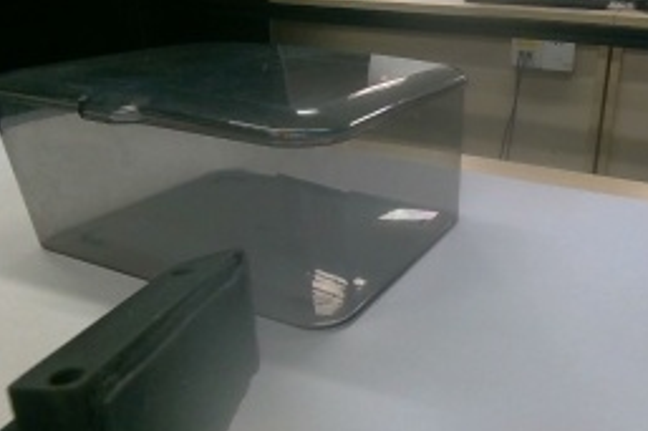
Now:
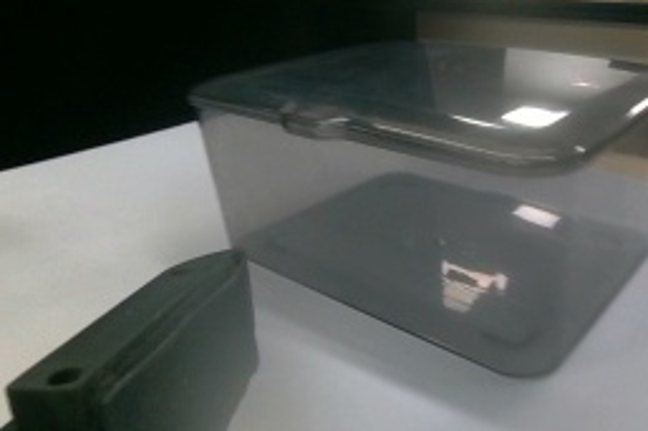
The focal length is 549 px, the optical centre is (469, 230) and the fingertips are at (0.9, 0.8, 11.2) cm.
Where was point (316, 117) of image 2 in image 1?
[111, 104]
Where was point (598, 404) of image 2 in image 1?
[387, 345]
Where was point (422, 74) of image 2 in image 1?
[226, 67]
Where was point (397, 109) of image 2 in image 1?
[191, 96]
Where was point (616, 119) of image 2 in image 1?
[390, 102]
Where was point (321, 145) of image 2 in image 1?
[119, 131]
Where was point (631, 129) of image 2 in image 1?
[401, 110]
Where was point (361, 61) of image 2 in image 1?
[173, 58]
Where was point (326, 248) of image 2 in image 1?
[139, 233]
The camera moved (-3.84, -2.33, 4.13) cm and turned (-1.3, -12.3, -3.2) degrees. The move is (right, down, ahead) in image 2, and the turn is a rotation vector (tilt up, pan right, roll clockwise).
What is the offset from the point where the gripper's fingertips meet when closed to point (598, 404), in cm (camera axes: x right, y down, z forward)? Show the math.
Same point in image 1: (387, 345)
Lens distortion: small
With the camera's turn undone = (387, 345) rotated by (1.3, 12.3, 3.2) degrees = (500, 330)
Disparity in x = 500 − 598 = -98 px
Pixels from centre = 500 − 469 = 31 px
Depth = (focal length × move right − pixels from centre × move ahead) ÷ disparity = (549 × (-3.84) − 31 × 4.13) ÷ (-98) = (-2108.16 − 128.03) ÷ (-98) = -2236.19 ÷ (-98) = 22.8 cm
Right of the camera = (x − centre x) × depth ÷ focal length = (598 − 469) × 22.8 ÷ 549 = 5.4 cm
Down from the camera = (y − centre y) × depth ÷ focal length = (404 − 230) × 22.8 ÷ 549 = 7.2 cm
From the fingertips = (right, down, depth) − fingertips = (5.4, 7.2, 22.8) − (0.9, 0.8, 11.2) = (4.5, 6.4, 11.6) cm
If I closed now, would that point be between the fingertips? no
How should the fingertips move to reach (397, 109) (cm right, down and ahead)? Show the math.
Same point in image 1: (191, 96)
Lens distortion: small
With the camera's turn undone = (191, 96) rotated by (1.3, 12.3, 3.2) degrees = (333, 83)
Disparity in x = 333 − 397 = -64 px
Pixels from centre = 333 − 469 = -136 px
Depth = (focal length × move right − pixels from centre × move ahead) ÷ disparity = (549 × (-3.84) − (-136) × 4.13) ÷ (-64) = (-2108.16 − (-561.68)) ÷ (-64) = -1546.48 ÷ (-64) = 24.2 cm
Right of the camera = (x − centre x) × depth ÷ focal length = (397 − 469) × 24.2 ÷ 549 = -3.2 cm
Down from the camera = (y − centre y) × depth ÷ focal length = (109 − 230) × 24.2 ÷ 549 = -5.3 cm
From the fingertips = (right, down, depth) − fingertips = (-3.2, -5.3, 24.2) − (0.9, 0.8, 11.2) = (-4.1, -6.1, 13.0) cm
If I closed now, would that point be between the fingertips? no
